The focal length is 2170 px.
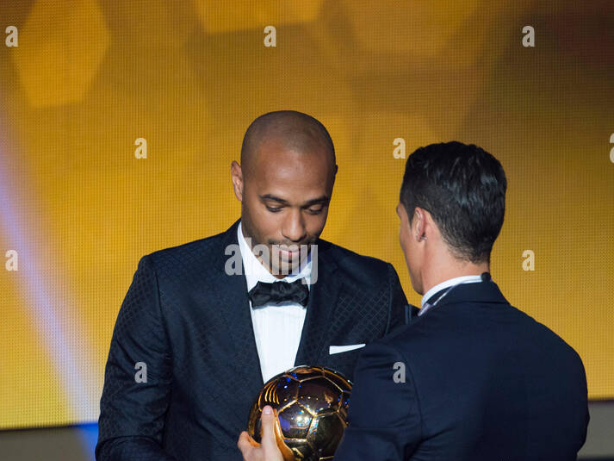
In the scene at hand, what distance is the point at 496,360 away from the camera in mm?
3989

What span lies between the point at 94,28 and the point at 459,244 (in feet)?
15.9

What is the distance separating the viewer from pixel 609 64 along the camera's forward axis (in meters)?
9.44

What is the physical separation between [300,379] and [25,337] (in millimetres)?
4371

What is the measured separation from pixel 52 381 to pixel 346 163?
152 cm

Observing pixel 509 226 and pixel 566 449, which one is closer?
pixel 566 449

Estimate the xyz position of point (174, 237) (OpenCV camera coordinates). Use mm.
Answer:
(-544, 28, 8902)

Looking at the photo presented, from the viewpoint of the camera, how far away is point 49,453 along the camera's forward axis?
8.65 metres

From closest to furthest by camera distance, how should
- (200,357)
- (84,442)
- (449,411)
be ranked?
(449,411) < (200,357) < (84,442)

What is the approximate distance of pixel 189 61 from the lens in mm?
8880

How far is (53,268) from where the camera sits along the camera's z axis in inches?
344

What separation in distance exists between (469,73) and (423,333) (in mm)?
5327

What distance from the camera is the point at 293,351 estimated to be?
5.15 metres

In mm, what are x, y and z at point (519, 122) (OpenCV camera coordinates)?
(912, -461, 9349)

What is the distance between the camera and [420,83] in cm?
916

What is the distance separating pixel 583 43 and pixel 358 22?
105cm

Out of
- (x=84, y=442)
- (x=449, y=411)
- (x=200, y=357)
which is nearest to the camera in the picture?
(x=449, y=411)

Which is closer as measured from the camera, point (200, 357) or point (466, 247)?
point (466, 247)

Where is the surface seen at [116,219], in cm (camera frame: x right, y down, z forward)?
(-78, -5, 885)

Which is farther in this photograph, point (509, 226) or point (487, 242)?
point (509, 226)

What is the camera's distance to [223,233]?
5191mm

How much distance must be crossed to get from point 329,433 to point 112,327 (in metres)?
4.62

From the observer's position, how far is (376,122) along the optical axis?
9.11 metres
